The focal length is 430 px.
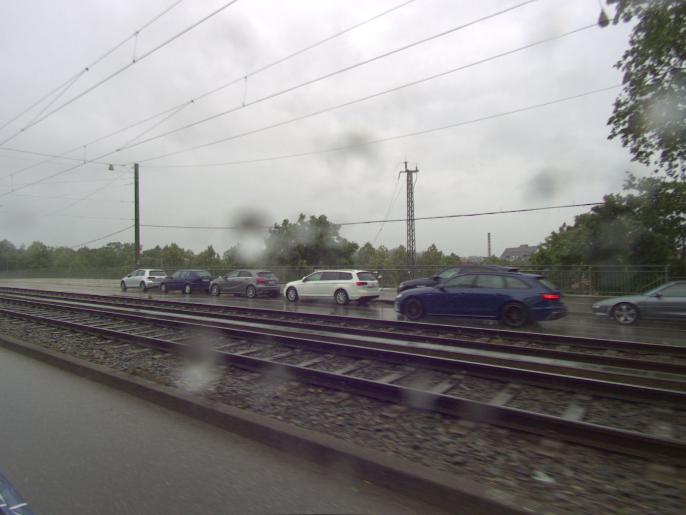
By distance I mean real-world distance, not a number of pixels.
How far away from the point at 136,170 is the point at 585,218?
39098mm

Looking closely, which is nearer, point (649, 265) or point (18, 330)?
point (18, 330)

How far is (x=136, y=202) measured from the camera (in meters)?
41.8

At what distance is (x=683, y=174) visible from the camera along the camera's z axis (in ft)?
62.6

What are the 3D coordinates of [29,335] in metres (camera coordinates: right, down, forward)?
(-6.40, 1.54, 8.43)

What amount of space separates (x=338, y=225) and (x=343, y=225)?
515 mm

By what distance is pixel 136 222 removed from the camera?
41747 mm

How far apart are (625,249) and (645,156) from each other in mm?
4553

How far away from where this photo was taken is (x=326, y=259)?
35.9 meters

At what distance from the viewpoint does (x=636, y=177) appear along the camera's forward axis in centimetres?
2231

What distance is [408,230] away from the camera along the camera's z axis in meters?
42.0

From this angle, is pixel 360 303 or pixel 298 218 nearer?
pixel 360 303

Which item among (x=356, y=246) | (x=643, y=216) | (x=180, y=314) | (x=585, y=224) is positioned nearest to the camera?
(x=180, y=314)

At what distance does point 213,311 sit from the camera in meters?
13.2

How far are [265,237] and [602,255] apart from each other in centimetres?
2369

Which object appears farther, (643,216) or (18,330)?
(643,216)

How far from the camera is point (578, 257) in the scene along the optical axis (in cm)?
1956

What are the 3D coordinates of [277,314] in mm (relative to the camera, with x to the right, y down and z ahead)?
(-1797, 1526, 11638)

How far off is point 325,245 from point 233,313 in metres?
21.0

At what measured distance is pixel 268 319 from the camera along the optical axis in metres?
9.70

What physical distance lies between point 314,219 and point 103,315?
88.2ft

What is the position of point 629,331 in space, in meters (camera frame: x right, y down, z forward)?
(7.83, 1.95, 12.12)

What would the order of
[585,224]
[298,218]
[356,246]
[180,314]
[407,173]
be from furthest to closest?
[407,173] → [298,218] → [356,246] → [585,224] → [180,314]
